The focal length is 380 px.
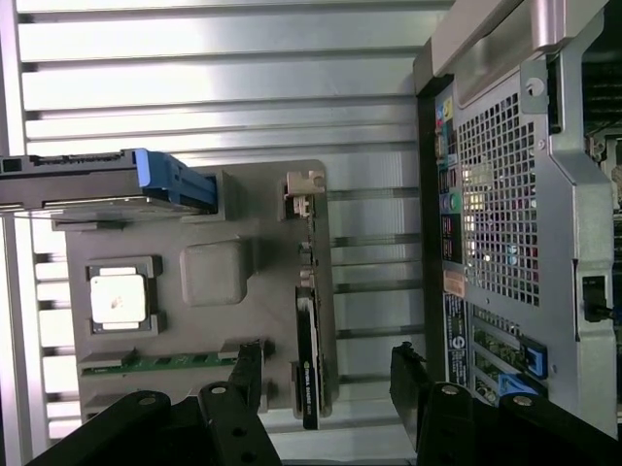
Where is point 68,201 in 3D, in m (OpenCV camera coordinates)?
(-0.107, -0.016, 0.167)

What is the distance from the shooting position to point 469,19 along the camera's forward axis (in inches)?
8.35

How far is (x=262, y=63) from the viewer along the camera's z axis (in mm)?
321

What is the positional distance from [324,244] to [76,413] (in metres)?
0.260

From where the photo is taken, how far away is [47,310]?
0.325 metres

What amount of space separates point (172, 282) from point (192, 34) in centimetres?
21.0

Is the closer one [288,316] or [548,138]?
[548,138]

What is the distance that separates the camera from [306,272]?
0.250 m

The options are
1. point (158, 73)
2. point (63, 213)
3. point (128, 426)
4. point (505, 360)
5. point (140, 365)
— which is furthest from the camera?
point (158, 73)

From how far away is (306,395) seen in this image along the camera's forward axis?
25.0 centimetres

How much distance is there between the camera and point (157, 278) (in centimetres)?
31.6

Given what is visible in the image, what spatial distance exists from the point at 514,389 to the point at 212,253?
173mm

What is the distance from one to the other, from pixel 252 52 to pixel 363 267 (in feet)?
0.673

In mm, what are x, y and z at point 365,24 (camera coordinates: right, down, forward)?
(47, -180, 320)

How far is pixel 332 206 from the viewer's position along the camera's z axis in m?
0.328

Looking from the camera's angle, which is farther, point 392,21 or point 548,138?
point 392,21

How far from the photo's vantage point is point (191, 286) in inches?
7.03

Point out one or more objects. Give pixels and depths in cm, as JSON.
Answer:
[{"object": "gpu", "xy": [308, 364], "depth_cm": 24.7}]
